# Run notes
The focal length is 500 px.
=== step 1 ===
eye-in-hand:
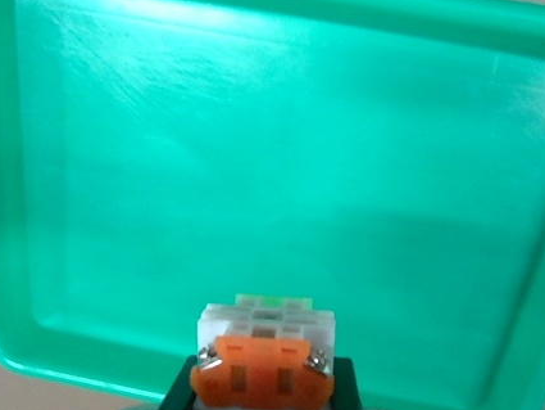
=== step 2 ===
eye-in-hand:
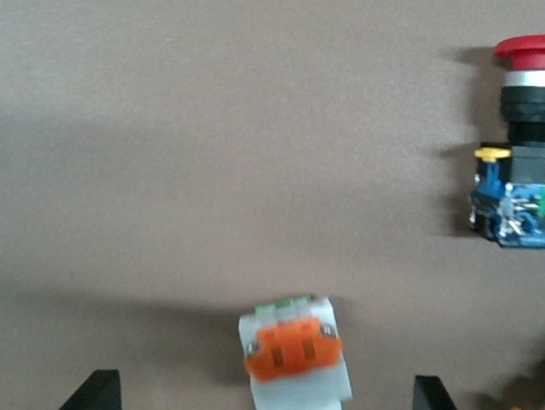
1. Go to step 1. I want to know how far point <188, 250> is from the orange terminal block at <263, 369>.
0.175 m
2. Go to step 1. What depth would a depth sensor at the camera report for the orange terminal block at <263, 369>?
0.126 m
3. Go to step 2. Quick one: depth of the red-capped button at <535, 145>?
0.178 m
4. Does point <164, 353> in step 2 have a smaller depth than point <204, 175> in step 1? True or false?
true
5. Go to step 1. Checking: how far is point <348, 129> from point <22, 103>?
0.177 m
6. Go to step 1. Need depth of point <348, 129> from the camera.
0.256 m
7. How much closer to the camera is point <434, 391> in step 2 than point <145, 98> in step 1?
0.132 m
